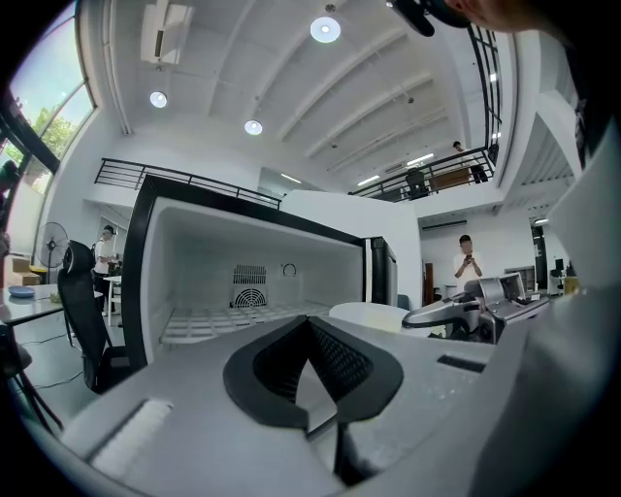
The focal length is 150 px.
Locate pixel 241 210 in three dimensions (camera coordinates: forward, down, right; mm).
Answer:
(168, -45, -85)

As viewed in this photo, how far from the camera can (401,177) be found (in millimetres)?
3547

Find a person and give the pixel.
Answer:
(467,261)

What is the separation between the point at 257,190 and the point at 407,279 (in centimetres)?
476.6

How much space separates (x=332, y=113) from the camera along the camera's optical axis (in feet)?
11.768

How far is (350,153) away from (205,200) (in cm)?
630.9

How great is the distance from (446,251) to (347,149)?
4866mm

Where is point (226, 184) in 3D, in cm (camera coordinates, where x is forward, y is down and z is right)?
(362.7, -175.2, -236.4)

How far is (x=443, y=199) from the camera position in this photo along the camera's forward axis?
95.80 inches

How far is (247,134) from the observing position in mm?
3957

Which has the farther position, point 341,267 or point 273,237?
point 341,267

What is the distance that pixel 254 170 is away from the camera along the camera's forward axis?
4.228m

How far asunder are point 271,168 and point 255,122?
1.622m

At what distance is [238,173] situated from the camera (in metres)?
3.891

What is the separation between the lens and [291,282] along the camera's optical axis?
0.450 metres

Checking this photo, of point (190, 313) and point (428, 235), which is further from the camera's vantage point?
point (428, 235)

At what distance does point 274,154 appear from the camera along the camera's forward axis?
15.180 feet
